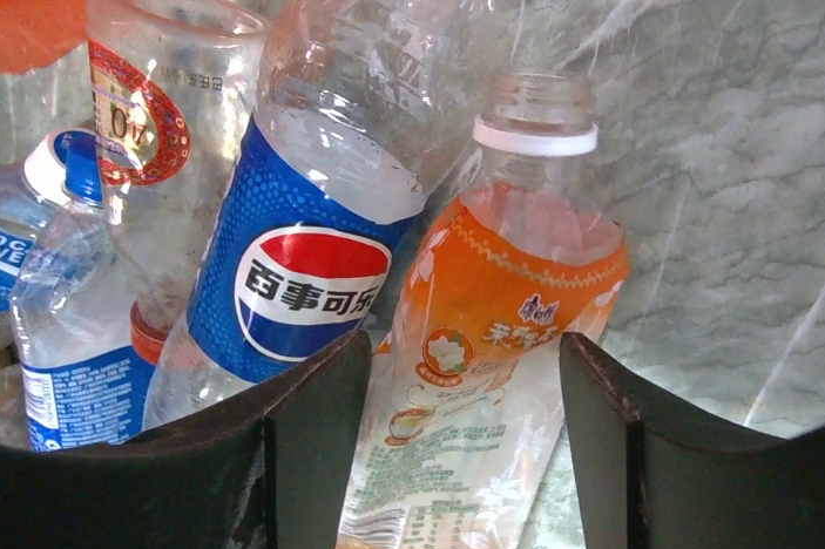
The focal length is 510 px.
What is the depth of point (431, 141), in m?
0.18
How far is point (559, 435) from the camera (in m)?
0.18
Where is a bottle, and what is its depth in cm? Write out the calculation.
Pixel: (343, 164)
Edge pixels: (230, 187), (397, 243)
Apparent size = sqrt((397 - 230)^2 + (243 - 187)^2) = 176 px
True size: about 5.1 cm
Depth = focal length * true size / apparent size = 510 * 5.1 / 176 = 14.8 cm
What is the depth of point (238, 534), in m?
0.07
